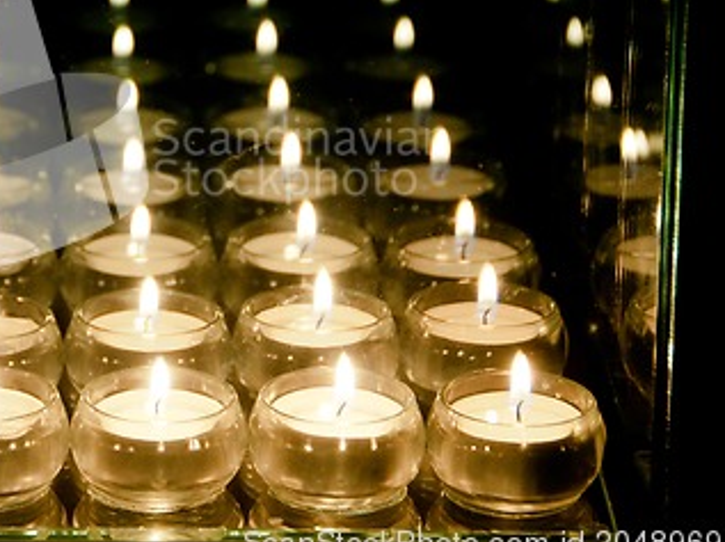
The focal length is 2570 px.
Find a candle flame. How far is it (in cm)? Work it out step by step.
Location: (520, 383)
Endpoints: (518, 421), (522, 353)
Apparent size = sqrt((522 - 518)^2 + (421 - 353)^2) = 68 px
Physical size ≈ 2.6 cm
Distance = focal length * physical size / apparent size = 2570 * 2.6 / 68 = 98.3 cm
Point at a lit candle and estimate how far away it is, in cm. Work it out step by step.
Location: (515, 440)
Endpoints: (428, 437), (604, 444)
Apparent size = sqrt((604 - 428)^2 + (444 - 437)^2) = 176 px
Physical size ≈ 6.5 cm
Distance = focal length * physical size / apparent size = 2570 * 6.5 / 176 = 94.9 cm
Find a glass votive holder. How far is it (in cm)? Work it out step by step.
Location: (156, 440)
Endpoints: (72, 444), (245, 433)
Apparent size = sqrt((245 - 72)^2 + (444 - 433)^2) = 173 px
Physical size ≈ 6.3 cm
Distance = focal length * physical size / apparent size = 2570 * 6.3 / 173 = 93.6 cm
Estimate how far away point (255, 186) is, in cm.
124.1
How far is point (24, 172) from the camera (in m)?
1.247
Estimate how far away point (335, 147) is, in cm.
130.5
